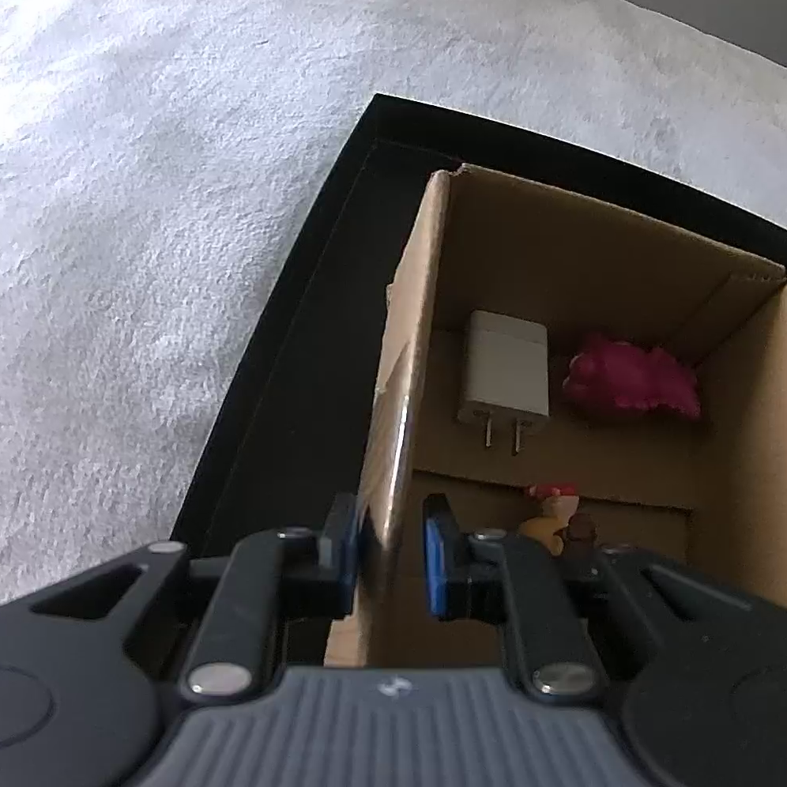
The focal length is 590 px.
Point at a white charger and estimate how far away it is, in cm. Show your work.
Pixel: (505, 371)
Edge pixels: (464, 378), (549, 387)
Size in pixels = sqrt((549 - 464)^2 + (387 - 378)^2) = 85 px
Physical size: about 3.4 cm
Depth = focal length * physical size / size in pixels = 590 * 3.4 / 85 = 23.6 cm
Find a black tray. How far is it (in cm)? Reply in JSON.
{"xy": [274, 345], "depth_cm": 24.3}
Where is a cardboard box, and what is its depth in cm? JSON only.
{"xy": [773, 409], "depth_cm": 18.7}
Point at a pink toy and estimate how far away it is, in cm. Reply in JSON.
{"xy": [629, 382], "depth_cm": 21.9}
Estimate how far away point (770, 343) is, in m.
0.193
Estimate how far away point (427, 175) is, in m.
0.317
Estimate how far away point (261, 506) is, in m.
0.219
